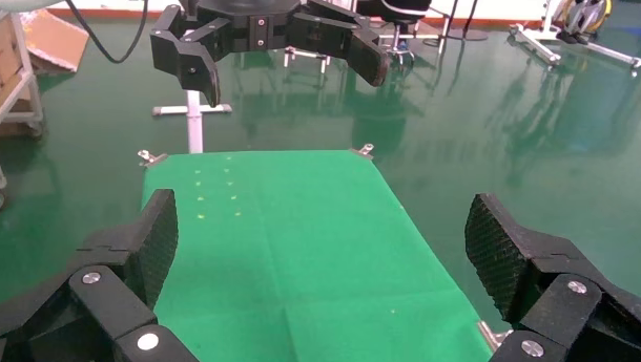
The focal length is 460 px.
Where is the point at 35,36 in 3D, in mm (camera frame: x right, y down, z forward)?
(-2030, -1032, 3127)

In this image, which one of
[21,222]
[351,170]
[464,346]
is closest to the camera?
[464,346]

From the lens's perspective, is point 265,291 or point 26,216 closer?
point 265,291

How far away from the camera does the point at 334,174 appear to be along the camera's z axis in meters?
1.169

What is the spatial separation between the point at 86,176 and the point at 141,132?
48.6cm

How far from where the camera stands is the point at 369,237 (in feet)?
3.173

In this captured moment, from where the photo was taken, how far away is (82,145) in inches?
92.45

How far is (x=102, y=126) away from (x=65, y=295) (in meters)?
2.727

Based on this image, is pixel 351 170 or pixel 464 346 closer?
pixel 464 346

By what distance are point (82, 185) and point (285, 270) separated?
156.0cm

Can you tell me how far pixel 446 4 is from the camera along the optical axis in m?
4.614

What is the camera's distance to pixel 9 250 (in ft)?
5.393

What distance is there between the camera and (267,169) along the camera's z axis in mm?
1186

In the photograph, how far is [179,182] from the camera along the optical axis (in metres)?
1.117

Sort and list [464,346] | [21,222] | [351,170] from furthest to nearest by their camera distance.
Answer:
1. [21,222]
2. [351,170]
3. [464,346]

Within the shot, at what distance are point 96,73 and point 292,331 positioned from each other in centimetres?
307.4

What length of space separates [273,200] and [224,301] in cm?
31.8

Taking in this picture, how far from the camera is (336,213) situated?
1033 millimetres

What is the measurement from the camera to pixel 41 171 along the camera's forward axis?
6.889 ft

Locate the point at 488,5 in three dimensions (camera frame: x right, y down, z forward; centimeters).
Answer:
(171.6, -180.6, 478.0)

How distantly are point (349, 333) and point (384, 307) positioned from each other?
8.6 centimetres

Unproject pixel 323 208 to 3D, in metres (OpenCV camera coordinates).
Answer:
(0.004, 0.062, 1.052)
